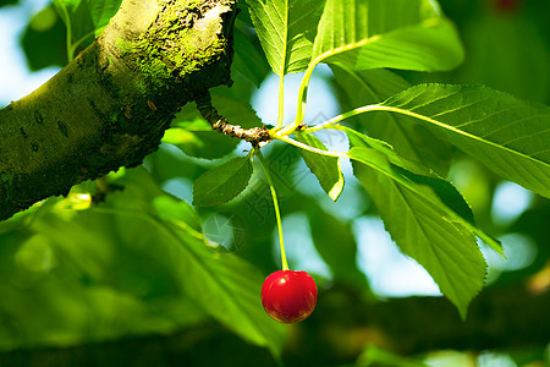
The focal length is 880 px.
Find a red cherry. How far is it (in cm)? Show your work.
Pixel: (289, 296)
Opposite edges: (262, 297), (315, 294)
Span in the image = sqrt((315 - 262)^2 + (297 - 294)^2) = 53 px
True span: about 1.9 cm
Depth = focal length * true span / span in the image = 880 * 1.9 / 53 = 31.5 cm
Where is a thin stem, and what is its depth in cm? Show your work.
Pixel: (275, 206)
Opposite edges: (260, 151), (287, 269)
Span in the image = sqrt((287 - 260)^2 + (269 - 151)^2) = 121 px
True span: about 4.5 cm
Depth = focal length * true span / span in the image = 880 * 4.5 / 121 = 32.7 cm
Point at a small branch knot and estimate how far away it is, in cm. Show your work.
Pixel: (227, 126)
Opposite edges: (196, 102), (267, 142)
Span in the image = sqrt((267 - 196)^2 + (142 - 102)^2) = 81 px
True span: about 2.8 cm
Depth = focal length * true span / span in the image = 880 * 2.8 / 81 = 30.4 cm
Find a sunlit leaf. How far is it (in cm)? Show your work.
Pixel: (423, 228)
Opposite edges: (356, 147), (477, 292)
Span in the image = sqrt((477 - 356)^2 + (292 - 147)^2) = 189 px
True span: about 7.1 cm
Depth = focal length * true span / span in the image = 880 * 7.1 / 189 = 33.1 cm
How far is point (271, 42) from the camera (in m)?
0.30
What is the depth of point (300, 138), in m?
0.30
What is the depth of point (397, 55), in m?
0.27
